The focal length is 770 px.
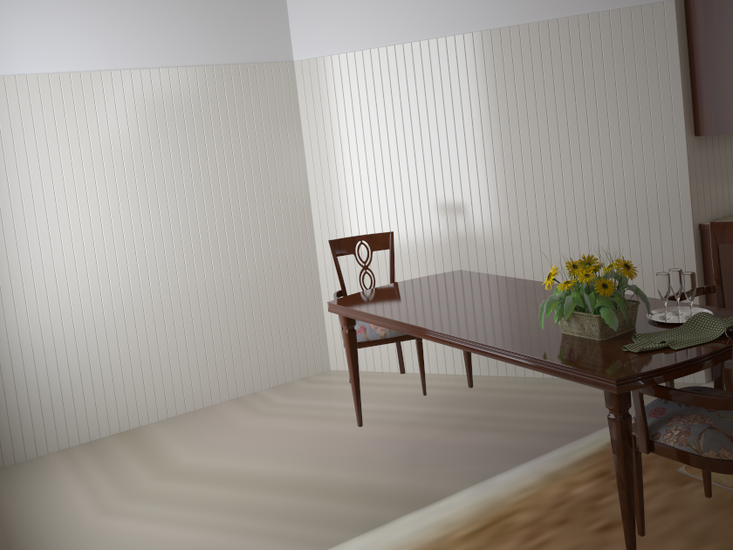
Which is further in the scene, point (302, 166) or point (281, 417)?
point (302, 166)

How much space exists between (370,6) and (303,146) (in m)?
0.95

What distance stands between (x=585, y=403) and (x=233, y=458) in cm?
175

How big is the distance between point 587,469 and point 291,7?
3.08 meters

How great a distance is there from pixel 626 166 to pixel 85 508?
3017 millimetres

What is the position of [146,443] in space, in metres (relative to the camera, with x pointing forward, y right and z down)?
(4.13, -1.13, 0.86)

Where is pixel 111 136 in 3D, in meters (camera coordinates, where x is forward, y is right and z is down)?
(4.14, -1.38, -0.75)

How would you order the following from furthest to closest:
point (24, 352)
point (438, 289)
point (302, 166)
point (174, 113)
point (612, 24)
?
point (302, 166) > point (174, 113) > point (24, 352) > point (612, 24) > point (438, 289)

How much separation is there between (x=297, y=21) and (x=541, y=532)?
3190mm

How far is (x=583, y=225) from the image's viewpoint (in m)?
4.09

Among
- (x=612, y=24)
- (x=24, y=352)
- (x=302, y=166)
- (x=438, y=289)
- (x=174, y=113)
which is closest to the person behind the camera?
(x=438, y=289)

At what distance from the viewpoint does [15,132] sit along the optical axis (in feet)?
12.8

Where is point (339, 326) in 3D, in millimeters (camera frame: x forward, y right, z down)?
(4897, -171, 314)

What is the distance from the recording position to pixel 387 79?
4397mm

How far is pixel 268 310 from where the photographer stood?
4729 millimetres

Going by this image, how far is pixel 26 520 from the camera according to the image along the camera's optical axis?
343cm

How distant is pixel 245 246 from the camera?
4.61 m

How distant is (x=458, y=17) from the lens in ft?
13.6

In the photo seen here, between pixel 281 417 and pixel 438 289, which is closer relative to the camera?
pixel 438 289

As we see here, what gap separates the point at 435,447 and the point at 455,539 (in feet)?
2.62

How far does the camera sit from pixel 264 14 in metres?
4.52

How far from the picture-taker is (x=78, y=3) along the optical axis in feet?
13.1

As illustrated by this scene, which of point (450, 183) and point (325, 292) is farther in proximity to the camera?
point (325, 292)
